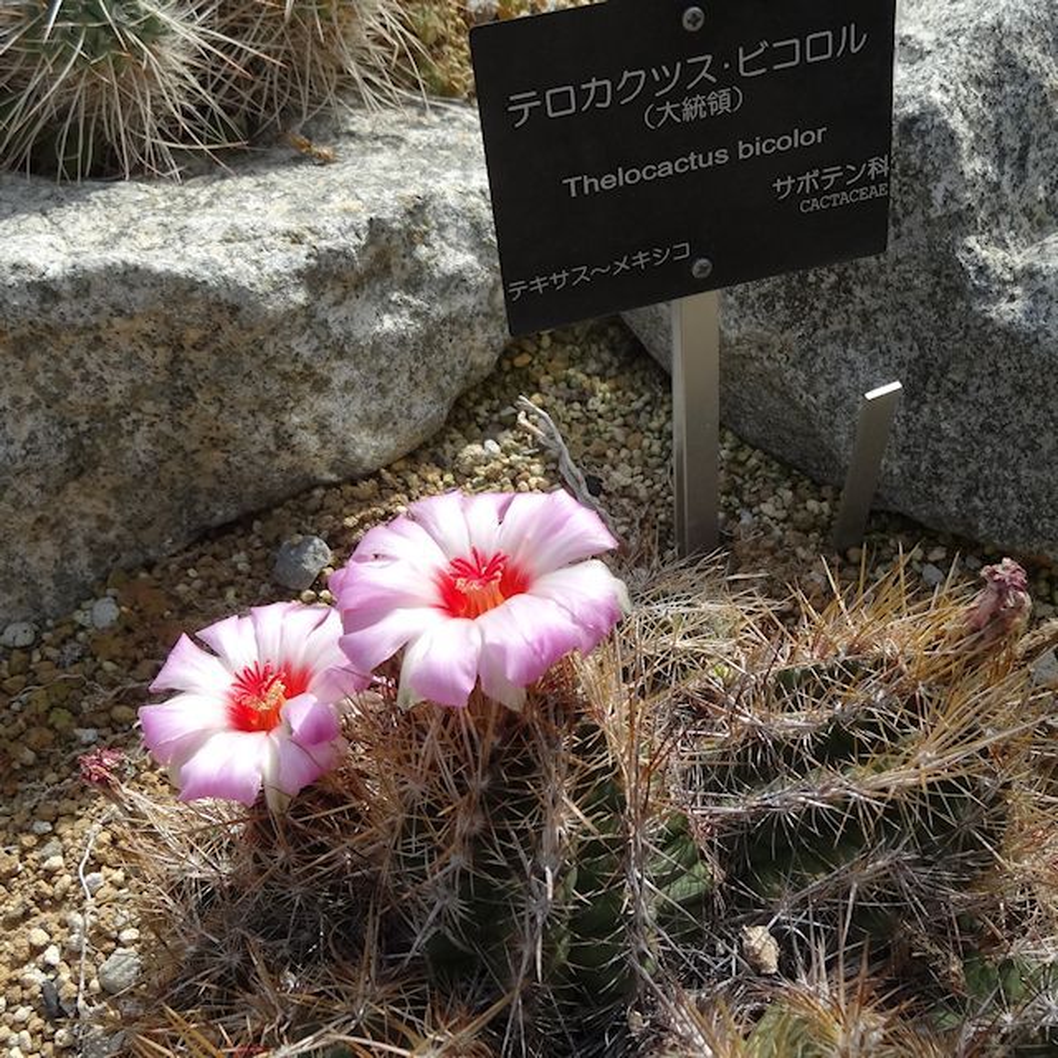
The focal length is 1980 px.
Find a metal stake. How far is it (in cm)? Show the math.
Position in the image: (698, 420)
Edges: (695, 295), (698, 552)
Span in the image = sqrt((698 - 695)**2 + (552 - 295)**2) = 257 px
Actual span ~ 9.1 cm
Depth = focal length * actual span / span in the image = 1980 * 9.1 / 257 = 70.1 cm
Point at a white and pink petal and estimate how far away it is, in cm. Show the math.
Position in the image: (551, 533)
Edges: (500, 531), (612, 534)
Span in the image = sqrt((612 - 500)**2 + (534 - 531)**2) = 112 px
Actual span ~ 2.8 cm
Depth = focal length * actual span / span in the image = 1980 * 2.8 / 112 = 49.5 cm
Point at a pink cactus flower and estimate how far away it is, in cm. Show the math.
Position in the image: (480, 592)
Edges: (344, 622), (605, 569)
Span in the image = sqrt((605 - 344)**2 + (622 - 569)**2) = 266 px
Actual span ~ 6.5 cm
Depth = focal length * actual span / span in the image = 1980 * 6.5 / 266 = 48.4 cm
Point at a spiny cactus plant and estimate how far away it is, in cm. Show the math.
Position in the image: (650, 852)
Edges: (161, 924), (1047, 792)
Span in the image = sqrt((1047 - 161)**2 + (924 - 792)**2) = 896 px
Actual span ~ 23.8 cm
Depth = focal length * actual span / span in the image = 1980 * 23.8 / 896 = 52.6 cm
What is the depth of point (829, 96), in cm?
62.7
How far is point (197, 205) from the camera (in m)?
0.727
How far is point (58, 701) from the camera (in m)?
0.706
